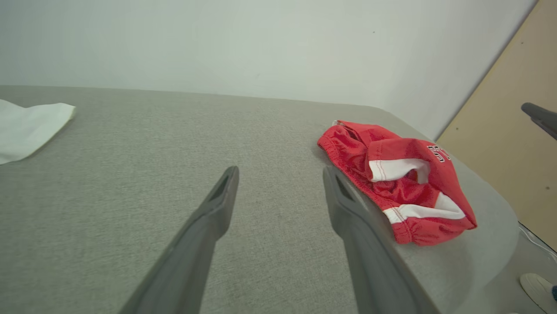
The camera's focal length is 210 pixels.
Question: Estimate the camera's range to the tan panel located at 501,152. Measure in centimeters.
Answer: 104.3 centimeters.

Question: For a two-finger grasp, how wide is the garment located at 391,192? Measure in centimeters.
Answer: 10.7 centimeters.

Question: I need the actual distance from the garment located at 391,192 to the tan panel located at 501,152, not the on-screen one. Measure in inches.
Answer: 49.8 inches.

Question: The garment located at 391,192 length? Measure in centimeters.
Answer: 18.9 centimeters.

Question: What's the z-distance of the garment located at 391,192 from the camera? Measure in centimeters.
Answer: 27.8 centimeters.

